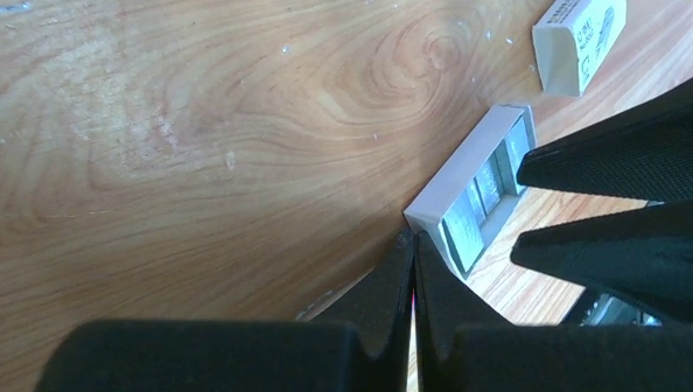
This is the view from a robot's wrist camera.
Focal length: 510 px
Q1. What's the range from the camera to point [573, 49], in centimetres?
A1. 17.2 centimetres, roughly.

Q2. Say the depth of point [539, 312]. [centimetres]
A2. I'd estimate 24.0 centimetres.

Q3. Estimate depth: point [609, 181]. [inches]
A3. Its depth is about 5.2 inches.

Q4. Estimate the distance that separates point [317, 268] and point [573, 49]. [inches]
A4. That's roughly 4.8 inches.

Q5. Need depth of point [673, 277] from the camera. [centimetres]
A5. Its depth is about 10.8 centimetres.

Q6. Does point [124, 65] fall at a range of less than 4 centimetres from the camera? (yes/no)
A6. No

